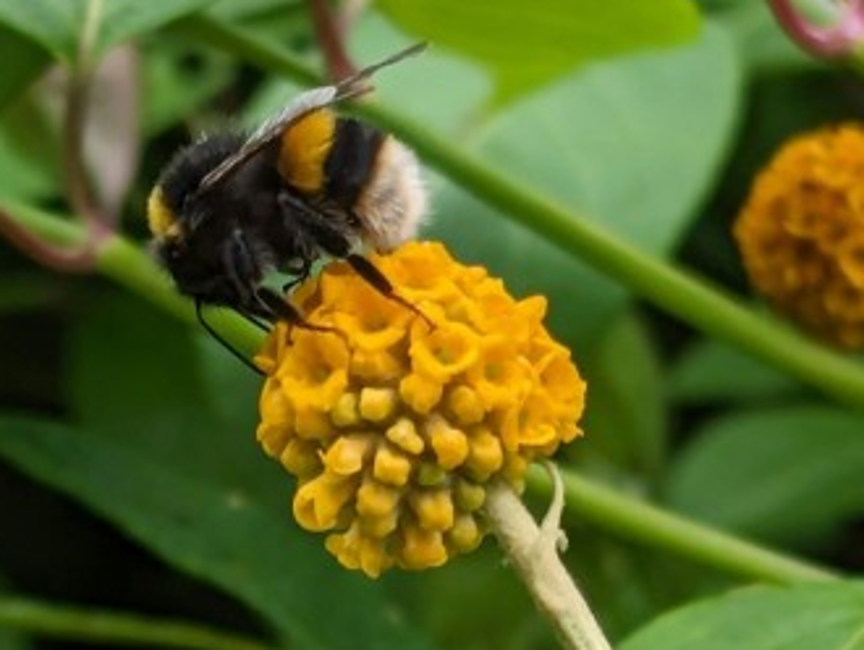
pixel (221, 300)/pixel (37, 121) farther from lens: pixel (37, 121)
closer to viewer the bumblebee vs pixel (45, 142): the bumblebee
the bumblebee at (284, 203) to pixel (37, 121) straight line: 67 mm
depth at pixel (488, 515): 215 mm
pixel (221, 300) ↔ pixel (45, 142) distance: 65 mm
